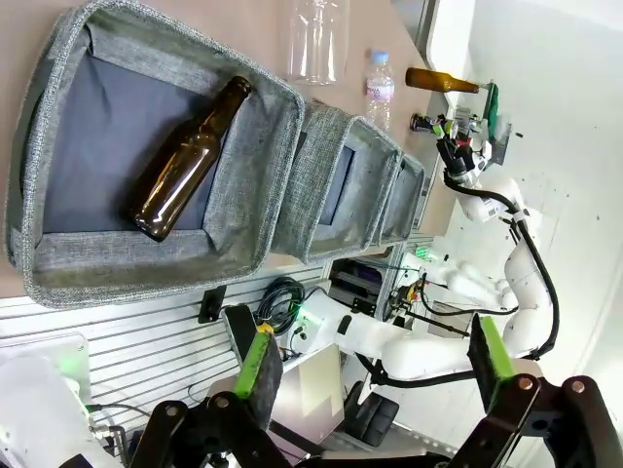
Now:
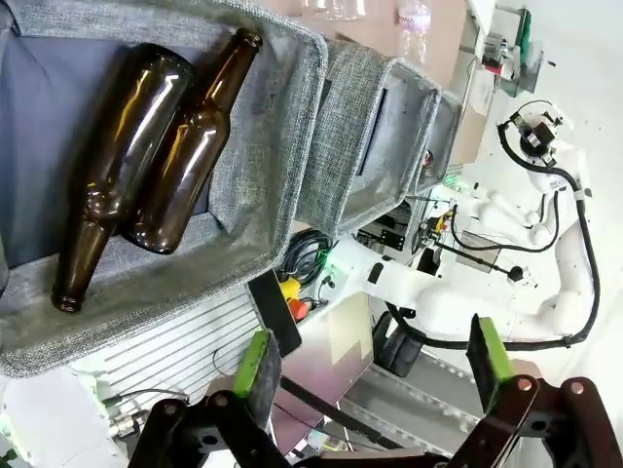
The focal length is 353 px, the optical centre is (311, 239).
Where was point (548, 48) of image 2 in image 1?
[515, 120]
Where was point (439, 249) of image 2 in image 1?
[411, 318]
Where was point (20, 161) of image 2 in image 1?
[72, 150]
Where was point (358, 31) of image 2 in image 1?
[334, 100]
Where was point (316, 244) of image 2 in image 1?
[290, 294]
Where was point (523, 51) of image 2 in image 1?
[490, 123]
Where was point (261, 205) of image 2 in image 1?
[246, 228]
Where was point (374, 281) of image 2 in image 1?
[343, 332]
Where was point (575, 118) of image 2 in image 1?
[544, 185]
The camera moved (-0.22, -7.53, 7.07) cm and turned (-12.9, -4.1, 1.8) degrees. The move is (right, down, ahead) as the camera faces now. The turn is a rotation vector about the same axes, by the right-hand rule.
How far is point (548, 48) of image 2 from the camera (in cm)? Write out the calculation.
In image 1: (515, 120)
Lens distortion: too large to triangulate
Depth by eye ≈ 229.6 cm
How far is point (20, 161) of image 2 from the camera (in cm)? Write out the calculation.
In image 1: (72, 150)
Lens distortion: too large to triangulate
Depth by eye ≈ 17.2 cm
